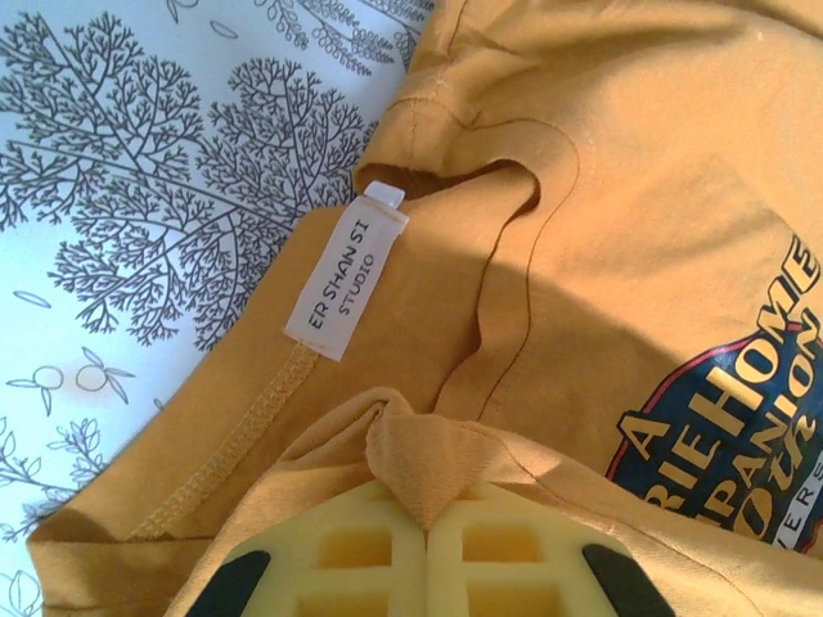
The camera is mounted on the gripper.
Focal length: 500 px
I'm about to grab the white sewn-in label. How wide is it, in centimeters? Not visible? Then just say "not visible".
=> 1.6 cm
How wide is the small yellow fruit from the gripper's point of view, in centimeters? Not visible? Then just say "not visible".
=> not visible
